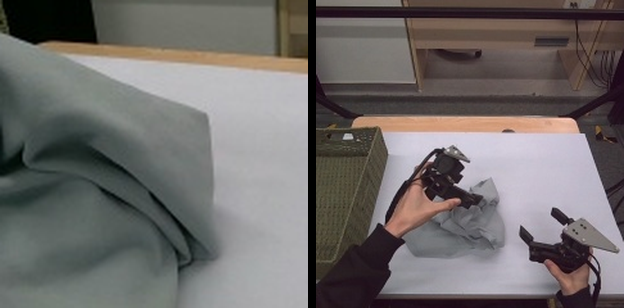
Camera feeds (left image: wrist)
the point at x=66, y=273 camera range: 226 mm.
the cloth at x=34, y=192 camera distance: 235 mm.
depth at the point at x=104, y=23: 1877 mm.
